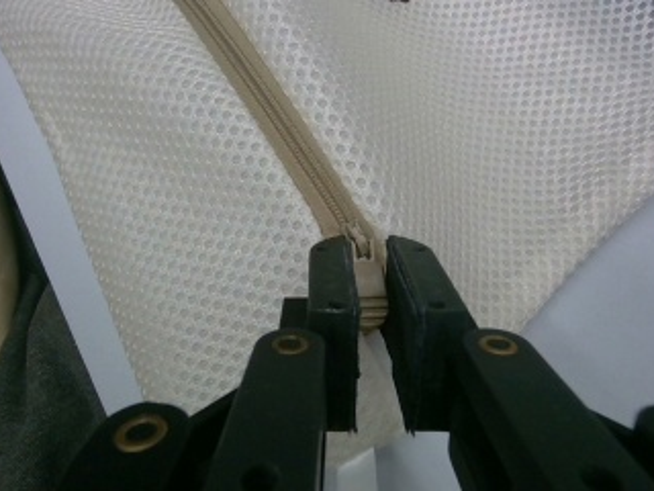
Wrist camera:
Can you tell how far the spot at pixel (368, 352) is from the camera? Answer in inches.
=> 3.8 inches
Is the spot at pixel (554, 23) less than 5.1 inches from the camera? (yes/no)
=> No
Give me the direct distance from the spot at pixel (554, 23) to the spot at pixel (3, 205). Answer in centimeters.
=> 28.2 centimeters
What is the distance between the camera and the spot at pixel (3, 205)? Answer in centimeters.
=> 24.2 centimeters
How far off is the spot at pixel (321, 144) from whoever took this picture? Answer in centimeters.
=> 11.2 centimeters
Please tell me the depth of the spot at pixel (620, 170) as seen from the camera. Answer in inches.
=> 5.8 inches
